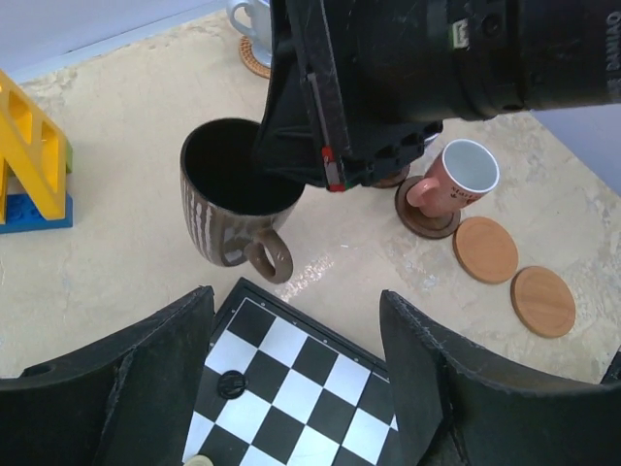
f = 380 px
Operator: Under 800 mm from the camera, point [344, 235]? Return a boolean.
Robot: True
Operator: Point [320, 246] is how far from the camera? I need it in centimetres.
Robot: 43.2 cm.
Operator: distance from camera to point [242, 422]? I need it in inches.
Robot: 12.8 in.
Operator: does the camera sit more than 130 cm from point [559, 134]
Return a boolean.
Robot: False
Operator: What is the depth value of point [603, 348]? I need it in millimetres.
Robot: 470 mm.
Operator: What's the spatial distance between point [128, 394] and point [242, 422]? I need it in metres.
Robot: 0.276 m.
